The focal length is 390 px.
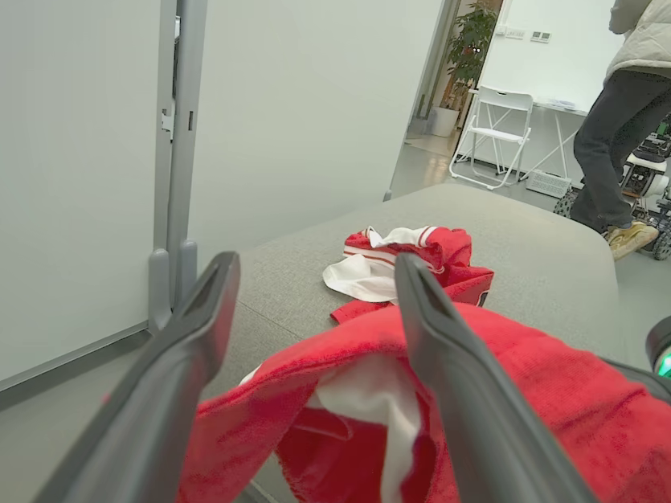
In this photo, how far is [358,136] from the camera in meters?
1.203

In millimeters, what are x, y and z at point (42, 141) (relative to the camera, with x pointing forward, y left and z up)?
(528, 418, 159)

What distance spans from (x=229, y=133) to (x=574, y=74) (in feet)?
10.601

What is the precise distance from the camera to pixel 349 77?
1.054 meters

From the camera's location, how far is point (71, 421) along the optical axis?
0.640 m

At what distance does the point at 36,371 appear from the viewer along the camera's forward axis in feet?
2.105

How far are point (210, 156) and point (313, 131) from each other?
0.324 metres

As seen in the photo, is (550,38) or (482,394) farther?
(550,38)

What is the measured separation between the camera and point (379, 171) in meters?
1.409

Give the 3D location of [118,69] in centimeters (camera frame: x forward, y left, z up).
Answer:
(57.6, 32.9, 27.8)

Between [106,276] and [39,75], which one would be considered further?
[106,276]

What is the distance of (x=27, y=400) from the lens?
65.5cm

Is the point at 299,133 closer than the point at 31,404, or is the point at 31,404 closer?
the point at 31,404

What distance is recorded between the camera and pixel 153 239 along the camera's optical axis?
74.9cm

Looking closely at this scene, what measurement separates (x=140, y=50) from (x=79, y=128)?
0.154 m

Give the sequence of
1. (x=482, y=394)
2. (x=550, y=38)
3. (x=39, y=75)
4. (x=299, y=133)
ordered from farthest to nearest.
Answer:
(x=550, y=38)
(x=299, y=133)
(x=39, y=75)
(x=482, y=394)

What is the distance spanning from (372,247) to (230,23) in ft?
1.615

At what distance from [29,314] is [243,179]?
491 mm

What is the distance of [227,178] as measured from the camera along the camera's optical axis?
0.841 metres

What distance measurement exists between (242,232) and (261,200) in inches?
3.64

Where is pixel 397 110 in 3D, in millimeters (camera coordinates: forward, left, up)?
(1341, -204, 470)

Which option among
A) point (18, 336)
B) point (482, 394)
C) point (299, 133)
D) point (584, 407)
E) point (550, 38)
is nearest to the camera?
point (482, 394)

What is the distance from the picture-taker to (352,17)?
96.5 centimetres
